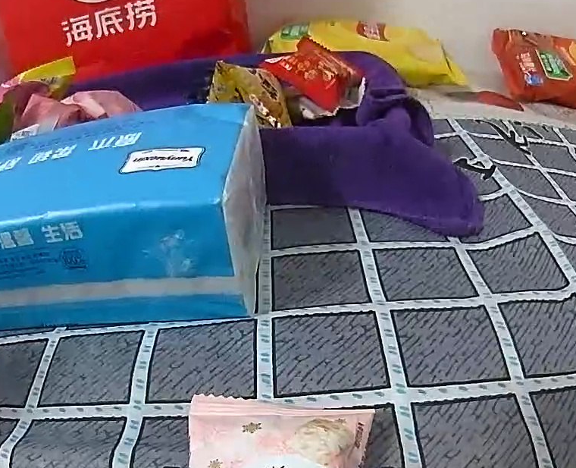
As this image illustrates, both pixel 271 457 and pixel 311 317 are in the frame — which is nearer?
pixel 271 457

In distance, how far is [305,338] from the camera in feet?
0.511

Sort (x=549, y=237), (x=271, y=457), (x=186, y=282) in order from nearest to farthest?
1. (x=271, y=457)
2. (x=186, y=282)
3. (x=549, y=237)

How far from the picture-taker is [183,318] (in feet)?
0.547

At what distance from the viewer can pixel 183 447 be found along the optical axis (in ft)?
0.405

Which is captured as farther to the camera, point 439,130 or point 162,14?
point 162,14

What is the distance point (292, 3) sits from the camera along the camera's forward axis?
1.541 feet

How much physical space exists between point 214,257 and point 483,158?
0.611 feet

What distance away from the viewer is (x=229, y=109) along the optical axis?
19.1cm

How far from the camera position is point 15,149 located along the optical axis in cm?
18.7

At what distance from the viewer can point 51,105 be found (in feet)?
0.854

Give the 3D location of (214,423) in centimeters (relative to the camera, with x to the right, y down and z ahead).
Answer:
(-2.0, 4.9, 11.5)

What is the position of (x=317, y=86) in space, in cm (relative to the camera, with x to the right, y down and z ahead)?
(1.9, -9.6, 29.2)

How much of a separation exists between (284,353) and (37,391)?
91 millimetres

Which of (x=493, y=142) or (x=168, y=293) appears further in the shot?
(x=493, y=142)

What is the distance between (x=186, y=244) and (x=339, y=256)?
0.073 metres

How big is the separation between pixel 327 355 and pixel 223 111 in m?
0.106

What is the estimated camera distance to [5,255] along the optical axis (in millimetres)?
147

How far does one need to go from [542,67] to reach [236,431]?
451 millimetres

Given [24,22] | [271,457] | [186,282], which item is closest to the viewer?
[271,457]

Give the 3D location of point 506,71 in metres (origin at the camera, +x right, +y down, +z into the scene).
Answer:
(0.217, -0.179, 0.425)

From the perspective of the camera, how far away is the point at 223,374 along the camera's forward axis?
146mm

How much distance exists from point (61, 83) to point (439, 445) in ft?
1.114
